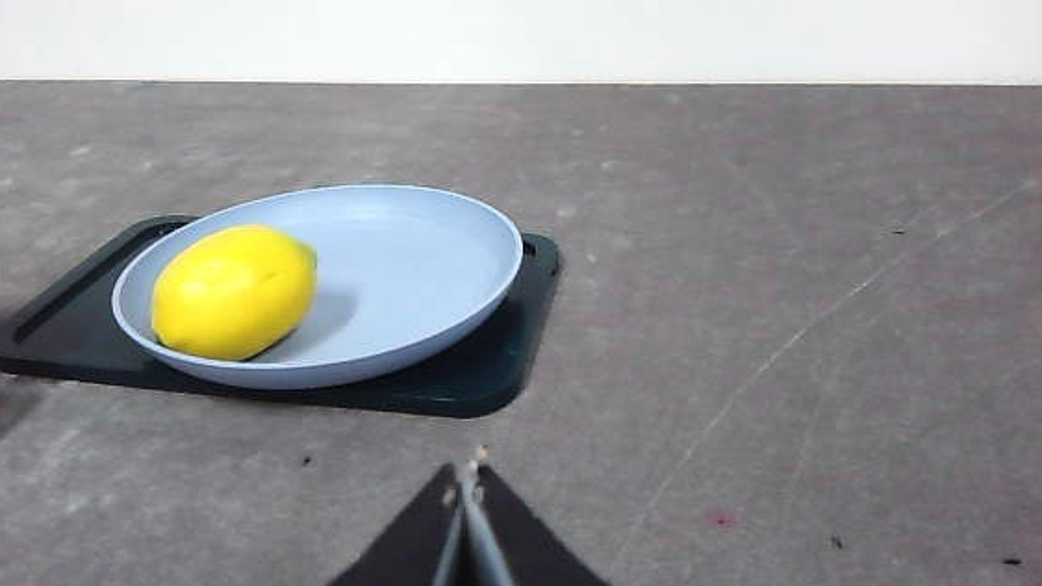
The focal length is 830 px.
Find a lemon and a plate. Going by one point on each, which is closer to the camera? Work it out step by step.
Lemon: pixel (238, 288), depth ~ 35.2 cm
Plate: pixel (419, 262), depth ~ 45.0 cm
Comparison: 35.2 < 45.0
Answer: lemon
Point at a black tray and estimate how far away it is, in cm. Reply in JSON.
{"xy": [65, 336], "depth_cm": 41.8}
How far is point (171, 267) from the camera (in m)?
0.364
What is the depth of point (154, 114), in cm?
74.8
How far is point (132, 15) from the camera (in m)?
0.818
